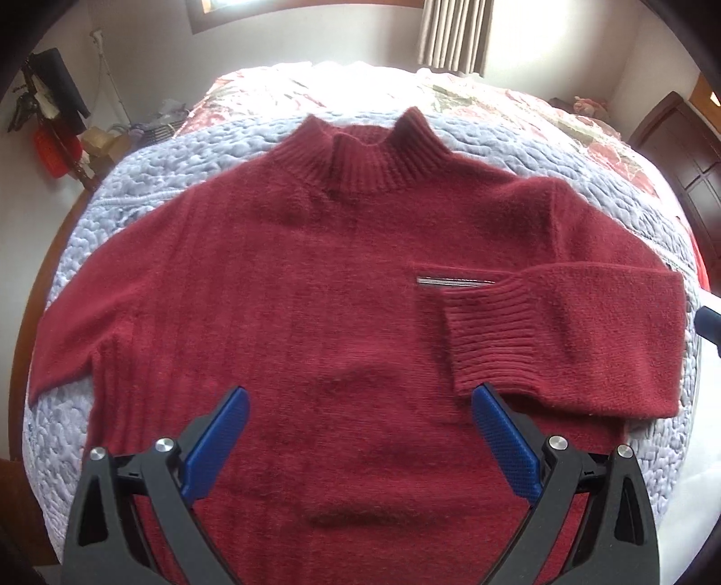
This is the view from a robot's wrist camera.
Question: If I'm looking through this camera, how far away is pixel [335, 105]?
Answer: 0.700 metres.

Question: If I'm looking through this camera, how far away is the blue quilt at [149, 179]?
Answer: 0.271 metres.

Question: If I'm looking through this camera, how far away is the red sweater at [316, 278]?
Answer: 0.202 metres.

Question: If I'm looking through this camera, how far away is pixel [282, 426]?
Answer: 0.165 metres.

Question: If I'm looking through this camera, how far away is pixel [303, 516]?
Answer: 0.139 metres.

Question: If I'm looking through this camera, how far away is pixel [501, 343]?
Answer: 0.175 metres.

